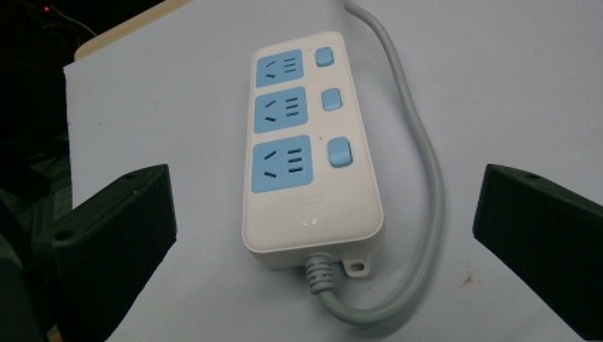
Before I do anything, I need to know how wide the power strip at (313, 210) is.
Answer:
About 7 cm, judging by the image.
